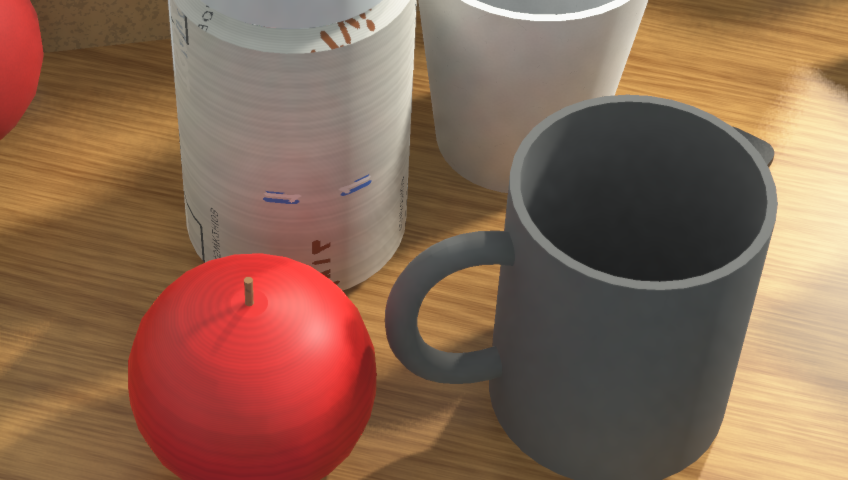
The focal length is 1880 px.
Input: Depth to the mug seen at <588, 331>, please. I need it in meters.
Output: About 0.537 meters.
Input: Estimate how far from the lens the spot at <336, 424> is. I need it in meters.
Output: About 0.545 meters.
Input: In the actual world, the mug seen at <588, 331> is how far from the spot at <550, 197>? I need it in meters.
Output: About 0.064 meters.
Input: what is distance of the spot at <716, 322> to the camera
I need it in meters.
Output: About 0.538 meters.
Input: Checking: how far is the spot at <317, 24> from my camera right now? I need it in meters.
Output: About 0.542 meters.
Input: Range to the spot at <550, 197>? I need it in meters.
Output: About 0.587 meters.
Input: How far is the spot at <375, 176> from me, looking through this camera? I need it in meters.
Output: About 0.599 meters.
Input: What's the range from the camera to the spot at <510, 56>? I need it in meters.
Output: About 0.609 meters.
